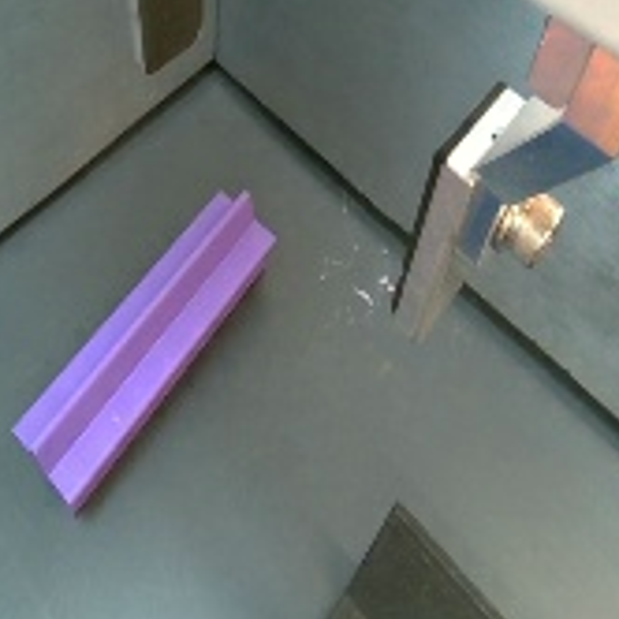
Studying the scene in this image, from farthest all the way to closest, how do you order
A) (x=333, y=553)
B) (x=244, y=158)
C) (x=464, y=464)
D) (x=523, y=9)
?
(x=244, y=158) → (x=523, y=9) → (x=464, y=464) → (x=333, y=553)

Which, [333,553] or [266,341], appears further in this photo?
[266,341]

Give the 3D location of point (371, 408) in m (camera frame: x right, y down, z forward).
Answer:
(0.032, 0.039, 0.319)

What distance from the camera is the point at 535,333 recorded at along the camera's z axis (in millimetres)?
334

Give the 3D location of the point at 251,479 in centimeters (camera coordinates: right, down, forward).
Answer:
(-2.9, 6.3, 29.4)

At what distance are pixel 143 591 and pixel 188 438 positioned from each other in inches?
2.36

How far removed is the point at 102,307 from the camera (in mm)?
328

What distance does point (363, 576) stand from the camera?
265 mm

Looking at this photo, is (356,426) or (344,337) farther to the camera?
(344,337)

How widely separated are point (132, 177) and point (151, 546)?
0.183 m

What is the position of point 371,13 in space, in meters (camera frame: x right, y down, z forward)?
(0.038, -0.140, 0.367)

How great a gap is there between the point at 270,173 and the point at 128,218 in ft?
0.313

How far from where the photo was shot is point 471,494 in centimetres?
30.4

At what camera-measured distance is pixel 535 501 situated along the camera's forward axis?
30.6 centimetres

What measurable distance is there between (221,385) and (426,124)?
0.168 metres

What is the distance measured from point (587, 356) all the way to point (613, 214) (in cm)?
5.7

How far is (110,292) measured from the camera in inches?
13.09

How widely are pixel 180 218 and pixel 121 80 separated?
0.085 m

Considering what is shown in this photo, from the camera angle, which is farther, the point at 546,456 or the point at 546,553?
the point at 546,456

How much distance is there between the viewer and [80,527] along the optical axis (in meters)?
0.274

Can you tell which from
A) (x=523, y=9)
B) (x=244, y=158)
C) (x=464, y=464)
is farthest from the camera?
(x=244, y=158)

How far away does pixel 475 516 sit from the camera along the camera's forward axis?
29.9 centimetres

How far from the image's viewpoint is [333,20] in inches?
14.85
